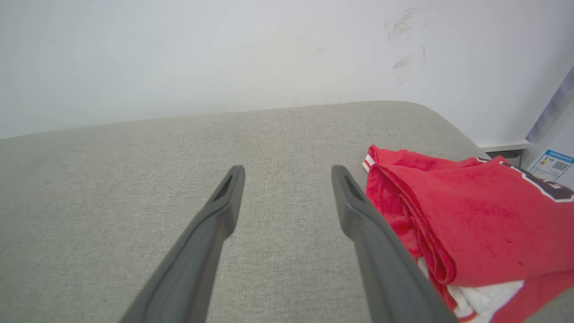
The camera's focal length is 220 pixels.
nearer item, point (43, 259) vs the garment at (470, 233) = The garment at (470, 233).
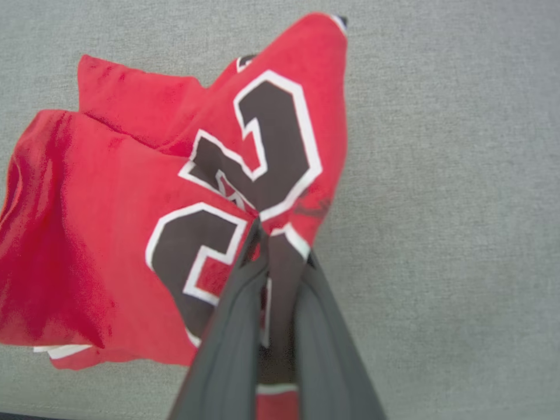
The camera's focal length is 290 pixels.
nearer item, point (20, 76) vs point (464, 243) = Point (464, 243).
